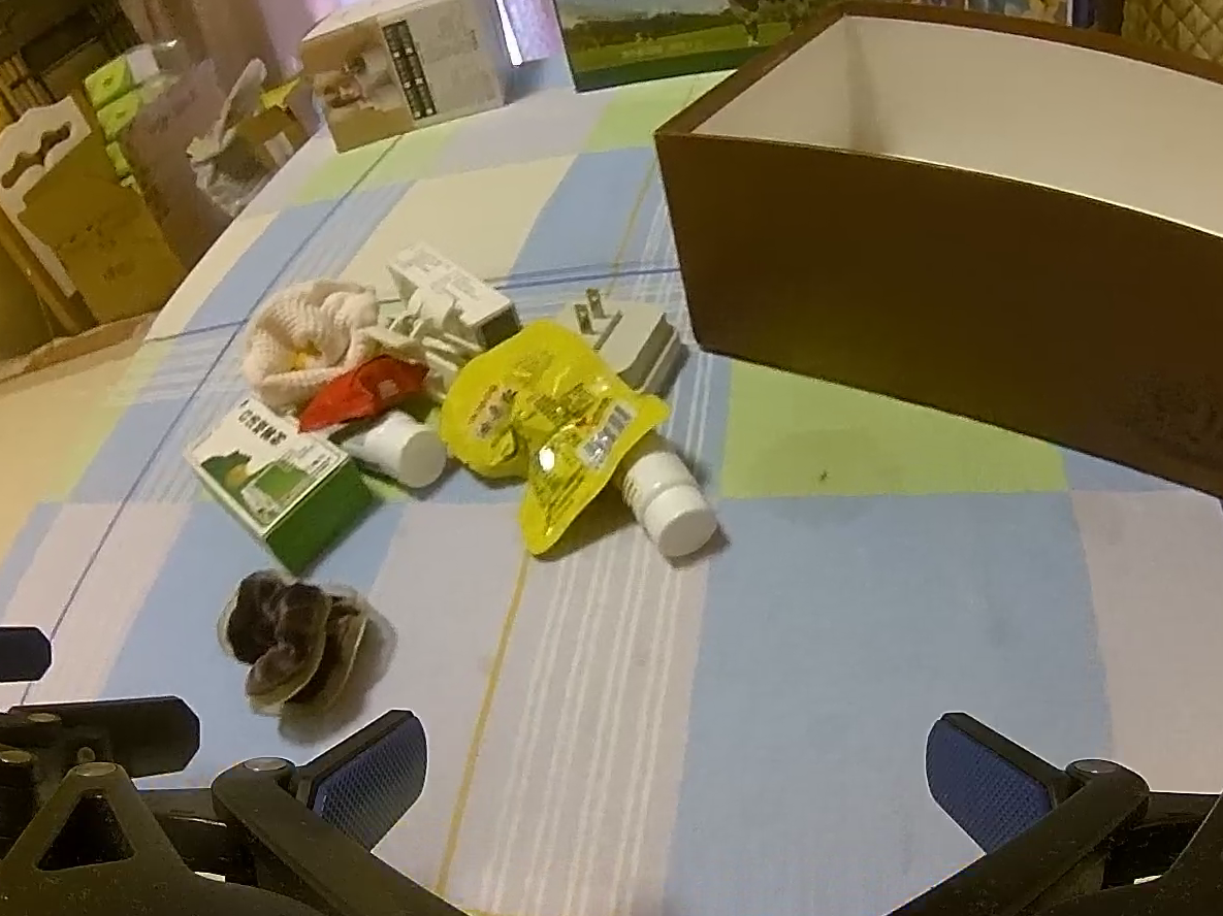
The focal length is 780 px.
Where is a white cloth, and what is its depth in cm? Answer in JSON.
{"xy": [308, 334], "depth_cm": 35.9}
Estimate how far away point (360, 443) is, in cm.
34.4
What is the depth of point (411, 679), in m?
0.286
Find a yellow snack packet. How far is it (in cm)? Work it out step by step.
Pixel: (537, 410)
Edges: (489, 477), (598, 355)
Size in the image = √((598 − 489)² + (477 − 355)²) = 164 px
True size ≈ 7.2 cm
Distance from the camera = focal length × true size ÷ size in the image = 780 × 7.2 ÷ 164 = 34.2 cm
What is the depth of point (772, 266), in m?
0.314
